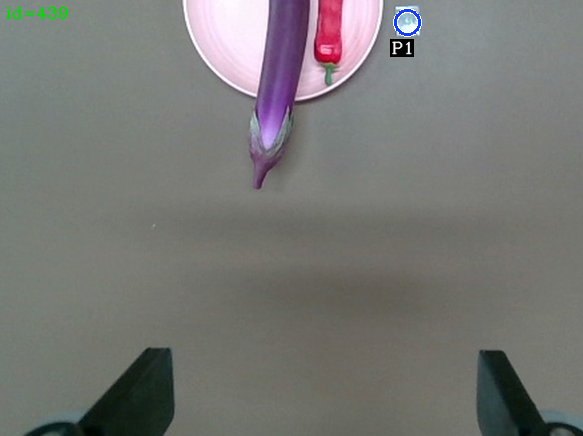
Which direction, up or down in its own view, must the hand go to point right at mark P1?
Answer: Up
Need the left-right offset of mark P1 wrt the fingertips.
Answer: Right 6.0 cm
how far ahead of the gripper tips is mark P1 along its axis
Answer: 39.2 cm
